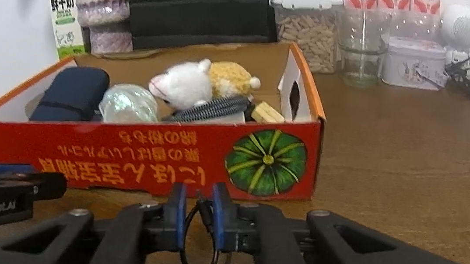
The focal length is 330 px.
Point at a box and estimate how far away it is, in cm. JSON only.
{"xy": [124, 157], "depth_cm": 24.7}
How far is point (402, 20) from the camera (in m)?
0.455
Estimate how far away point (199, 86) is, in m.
0.316
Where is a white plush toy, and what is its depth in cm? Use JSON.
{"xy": [184, 86], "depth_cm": 31.4}
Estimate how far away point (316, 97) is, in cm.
24.4
